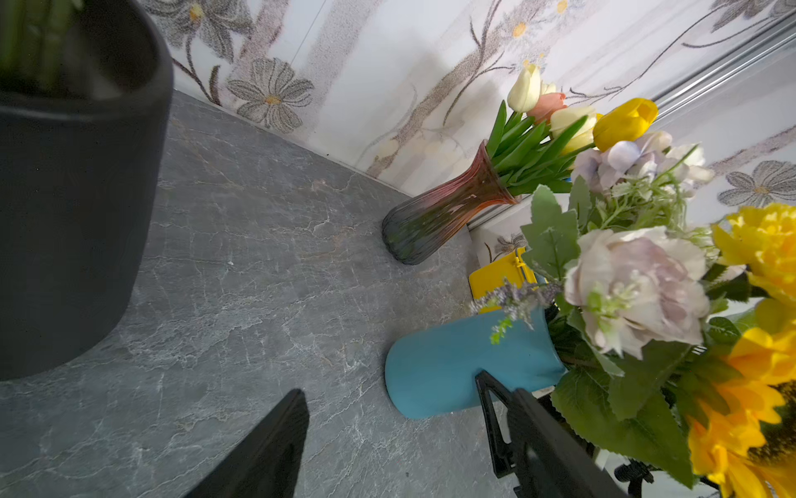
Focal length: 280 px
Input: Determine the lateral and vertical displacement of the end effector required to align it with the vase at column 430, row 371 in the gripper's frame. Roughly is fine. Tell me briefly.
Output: You'd move 29 mm right and 163 mm down.
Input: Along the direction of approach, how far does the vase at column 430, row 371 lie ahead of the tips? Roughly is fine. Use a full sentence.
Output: In the pointing direction, the distance still to close between the jaws and the vase is 151 mm.
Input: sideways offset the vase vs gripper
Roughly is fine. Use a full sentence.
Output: Centering the tool tip on the vase calls for a sideways translation of 29 mm right.
